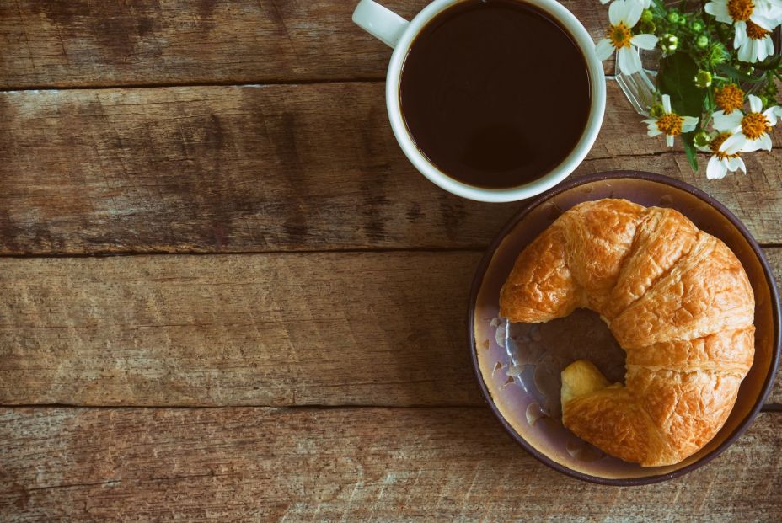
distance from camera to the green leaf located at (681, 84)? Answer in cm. 45.8
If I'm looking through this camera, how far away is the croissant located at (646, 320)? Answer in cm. 48.1
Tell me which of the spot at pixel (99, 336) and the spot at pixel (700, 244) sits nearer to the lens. spot at pixel (700, 244)
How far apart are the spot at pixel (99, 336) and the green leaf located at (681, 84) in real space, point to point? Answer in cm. 32.2
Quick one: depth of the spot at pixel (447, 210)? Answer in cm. 55.0
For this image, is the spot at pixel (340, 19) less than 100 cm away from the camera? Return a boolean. True
